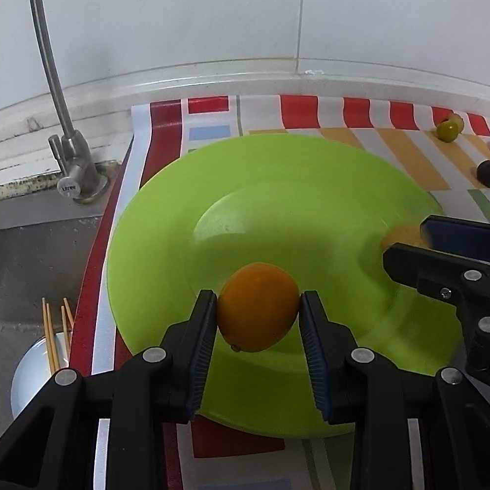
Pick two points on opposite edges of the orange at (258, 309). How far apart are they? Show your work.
Real size ≈ 3.6 cm
Opposite edges: (255, 352), (262, 262)
Size in pixels = √((262 − 255)² + (352 − 262)²) = 90 px
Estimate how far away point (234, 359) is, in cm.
13.1
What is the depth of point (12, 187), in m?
0.253
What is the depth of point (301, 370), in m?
0.130
